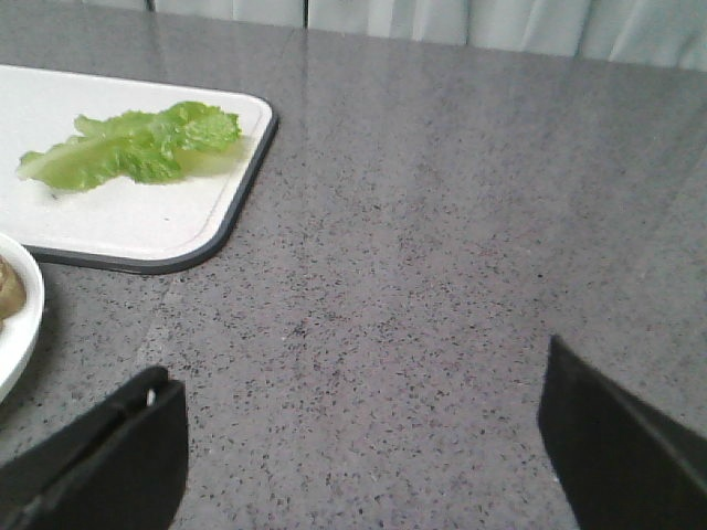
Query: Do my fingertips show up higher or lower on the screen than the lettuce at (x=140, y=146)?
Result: lower
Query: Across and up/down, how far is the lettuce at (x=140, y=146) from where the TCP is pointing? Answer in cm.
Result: 16.3 cm to the left and 0.1 cm up
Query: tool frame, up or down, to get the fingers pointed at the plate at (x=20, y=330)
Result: down
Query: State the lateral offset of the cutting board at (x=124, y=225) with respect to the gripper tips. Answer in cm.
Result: 15.6 cm to the left
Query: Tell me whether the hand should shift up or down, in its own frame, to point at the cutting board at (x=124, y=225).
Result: down
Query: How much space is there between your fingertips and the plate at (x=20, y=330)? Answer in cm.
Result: ~24.7 cm
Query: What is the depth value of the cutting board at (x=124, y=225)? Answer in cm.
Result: ~36.6 cm
